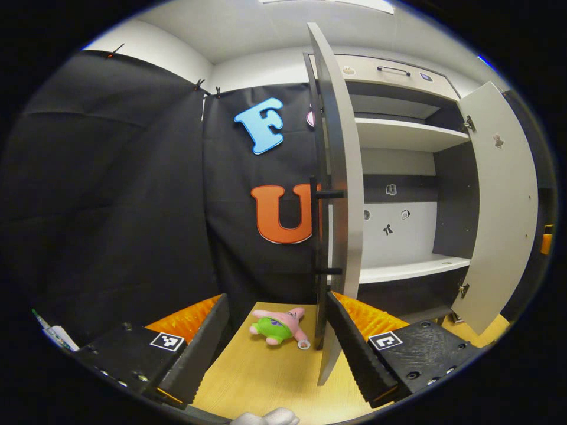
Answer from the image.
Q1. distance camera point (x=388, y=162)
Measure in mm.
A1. About 619 mm.

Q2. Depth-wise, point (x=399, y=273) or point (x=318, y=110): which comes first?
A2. Point (x=318, y=110) sits closer.

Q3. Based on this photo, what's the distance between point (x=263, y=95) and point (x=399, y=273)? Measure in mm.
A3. ~1110 mm

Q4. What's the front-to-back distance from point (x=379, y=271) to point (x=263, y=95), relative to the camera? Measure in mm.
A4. 374 mm behind.

